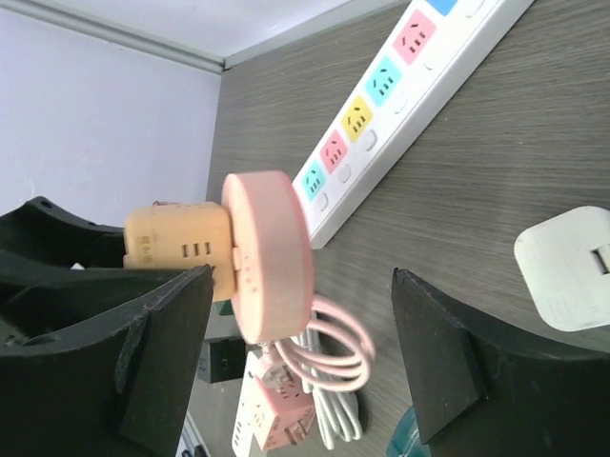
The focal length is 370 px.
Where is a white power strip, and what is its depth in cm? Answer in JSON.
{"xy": [441, 38], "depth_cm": 27.7}
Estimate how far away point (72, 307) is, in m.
0.185
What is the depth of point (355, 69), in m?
0.401
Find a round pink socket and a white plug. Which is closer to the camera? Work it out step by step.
Round pink socket: at (272, 300), depth ≈ 17.6 cm
White plug: at (562, 254), depth ≈ 21.6 cm
Compare the depths: 17.6 < 21.6
Answer: round pink socket
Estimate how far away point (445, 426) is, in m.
0.089
